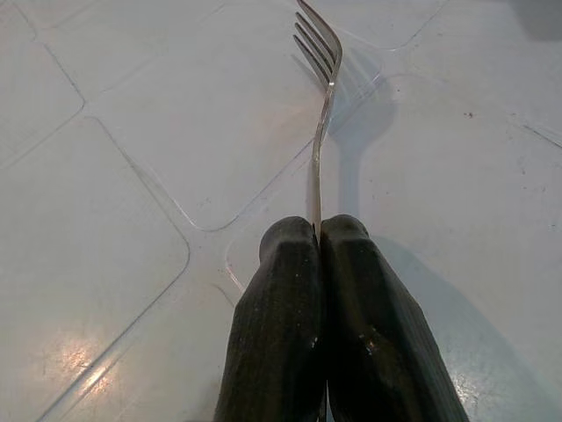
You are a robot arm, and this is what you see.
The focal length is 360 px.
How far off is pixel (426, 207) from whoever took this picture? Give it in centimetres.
11.0 centimetres
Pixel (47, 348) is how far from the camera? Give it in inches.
4.2 inches
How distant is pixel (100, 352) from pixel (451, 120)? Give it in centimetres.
13.7 centimetres
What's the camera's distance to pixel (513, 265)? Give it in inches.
3.8 inches
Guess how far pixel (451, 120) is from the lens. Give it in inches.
4.9 inches
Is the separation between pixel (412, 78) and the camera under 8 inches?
Yes
